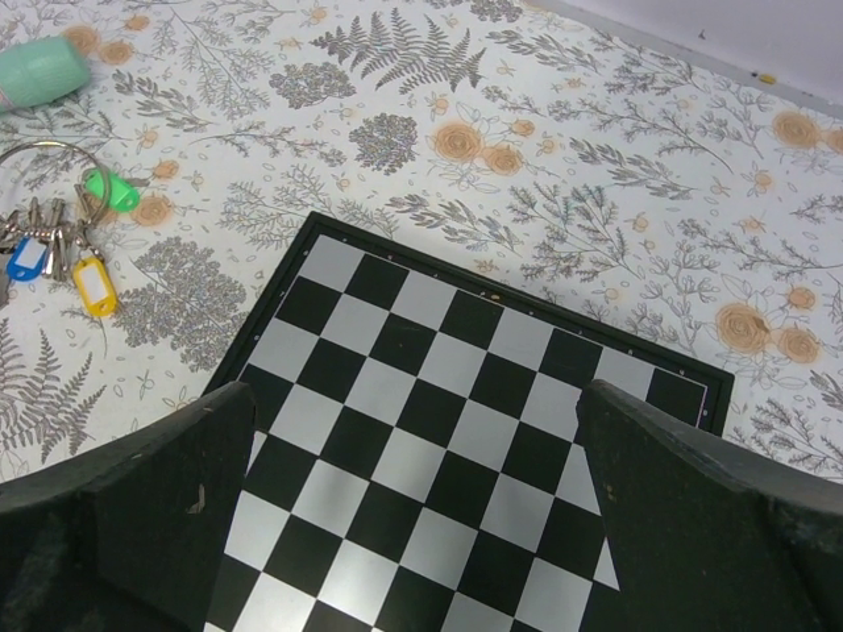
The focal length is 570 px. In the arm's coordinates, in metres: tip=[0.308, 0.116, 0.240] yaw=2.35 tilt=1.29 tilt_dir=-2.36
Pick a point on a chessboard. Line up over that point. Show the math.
Chessboard: pixel (419, 523)
Spot straight below the gripper: (418, 493)
Error right in the picture ≈ 0.000 m
Error up in the picture ≈ -0.017 m
Picture right, in the arm's axes = (cos(yaw), sin(yaw)) = (cos(2.35), sin(2.35)) = (-0.703, 0.711)
Picture up, in the arm's axes = (-sin(yaw), cos(yaw)) = (-0.711, -0.703)
Move = error right × picture right + error up × picture up = 0.000 × (-0.703, 0.711) + (-0.017) × (-0.711, -0.703) = (0.012, 0.012) m
Target = tip + move = (0.308, 0.116) + (0.012, 0.012) = (0.320, 0.128) m
Distance to move = √(0.012² + 0.012²) = 0.017 m
Lined up before moving (within 0.02 m)? 0.017 < 0.02, so yes
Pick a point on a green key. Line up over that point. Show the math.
Green key: pixel (124, 194)
Spot straight below the gripper: (418, 493)
Error right in the picture ≈ -0.233 m
Error up in the picture ≈ 0.227 m
Picture right, in the arm's axes = (cos(yaw), sin(yaw)) = (cos(2.35), sin(2.35)) = (-0.703, 0.711)
Picture up, in the arm's axes = (-sin(yaw), cos(yaw)) = (-0.711, -0.703)
Move = error right × picture right + error up × picture up = -0.233 × (-0.703, 0.711) + 0.227 × (-0.711, -0.703) = (0.002, -0.325) m
Target = tip + move = (0.308, 0.116) + (0.002, -0.325) = (0.310, -0.209) m
Distance to move = √(0.002² + (-0.325)²) = 0.325 m
Lined up before moving (within 0.02 m)? 0.325 ≥ 0.02, so no
